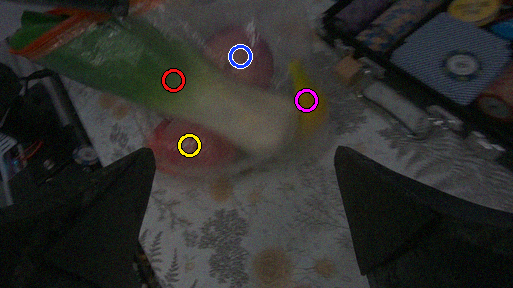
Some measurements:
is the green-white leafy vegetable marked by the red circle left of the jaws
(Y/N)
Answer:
Y
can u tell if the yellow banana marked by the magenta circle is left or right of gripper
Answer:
right
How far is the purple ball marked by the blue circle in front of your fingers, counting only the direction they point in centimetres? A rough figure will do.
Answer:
13
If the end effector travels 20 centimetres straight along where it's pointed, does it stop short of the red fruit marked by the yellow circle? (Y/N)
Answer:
N
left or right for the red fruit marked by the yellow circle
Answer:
left
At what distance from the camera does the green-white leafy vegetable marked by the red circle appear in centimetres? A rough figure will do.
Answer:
25
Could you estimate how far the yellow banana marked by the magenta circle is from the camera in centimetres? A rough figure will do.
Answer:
28
